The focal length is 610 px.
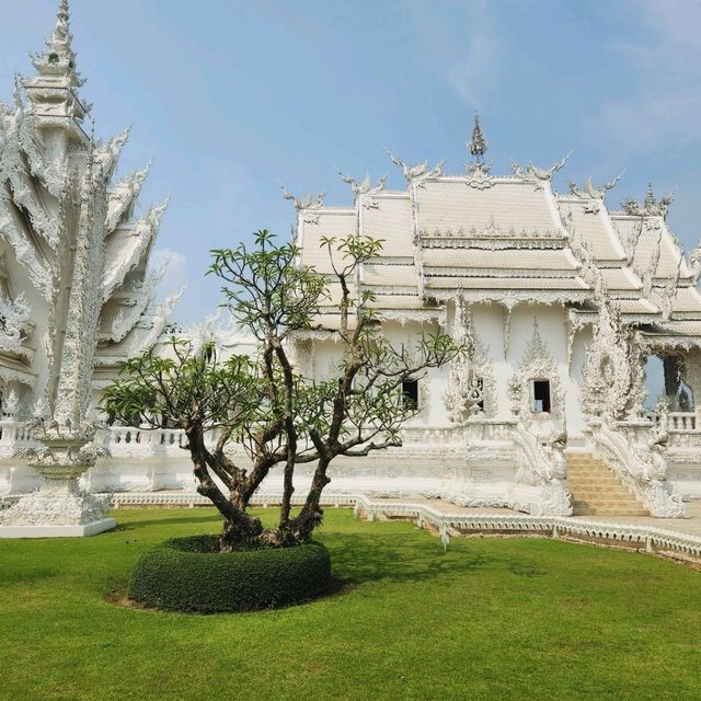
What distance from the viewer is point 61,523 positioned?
29.4ft

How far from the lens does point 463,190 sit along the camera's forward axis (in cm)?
2381

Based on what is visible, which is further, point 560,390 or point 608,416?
point 560,390

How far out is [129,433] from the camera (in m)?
14.7

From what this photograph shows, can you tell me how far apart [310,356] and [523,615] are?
14.3 metres

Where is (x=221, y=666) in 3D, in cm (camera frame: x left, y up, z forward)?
(81, -198, 382)

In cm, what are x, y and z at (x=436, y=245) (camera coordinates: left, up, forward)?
(-291, 354, 2064)

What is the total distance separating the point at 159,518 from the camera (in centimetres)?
1110

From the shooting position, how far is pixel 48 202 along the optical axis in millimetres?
18984

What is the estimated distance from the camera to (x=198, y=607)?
502 cm

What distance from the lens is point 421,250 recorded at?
20.3 meters

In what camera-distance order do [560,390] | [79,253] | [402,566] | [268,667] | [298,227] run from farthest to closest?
[298,227], [560,390], [79,253], [402,566], [268,667]

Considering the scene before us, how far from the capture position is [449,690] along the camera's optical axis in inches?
138

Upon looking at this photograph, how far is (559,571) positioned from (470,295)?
12.1m

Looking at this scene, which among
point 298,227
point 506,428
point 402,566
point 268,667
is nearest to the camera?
point 268,667

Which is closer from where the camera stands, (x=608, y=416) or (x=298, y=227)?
(x=608, y=416)

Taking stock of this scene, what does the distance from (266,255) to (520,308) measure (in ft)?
47.5

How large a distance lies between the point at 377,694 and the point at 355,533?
5957 millimetres

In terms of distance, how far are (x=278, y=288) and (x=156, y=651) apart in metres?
3.60

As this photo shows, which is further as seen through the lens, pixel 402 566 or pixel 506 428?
pixel 506 428

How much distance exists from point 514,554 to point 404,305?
11745 mm

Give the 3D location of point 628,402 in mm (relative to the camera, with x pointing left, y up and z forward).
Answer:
(-6408, -1201, 14078)

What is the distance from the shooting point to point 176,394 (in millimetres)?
6070
